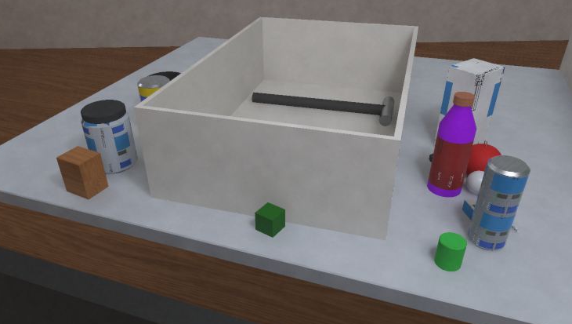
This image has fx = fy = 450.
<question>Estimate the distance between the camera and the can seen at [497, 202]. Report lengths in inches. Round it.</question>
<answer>24 inches from the camera.</answer>
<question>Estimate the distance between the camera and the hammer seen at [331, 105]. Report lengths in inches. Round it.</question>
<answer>42 inches from the camera.</answer>
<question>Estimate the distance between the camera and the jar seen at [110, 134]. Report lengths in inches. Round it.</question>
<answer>31 inches from the camera.</answer>
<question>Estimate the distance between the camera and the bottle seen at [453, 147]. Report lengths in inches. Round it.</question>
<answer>29 inches from the camera.</answer>
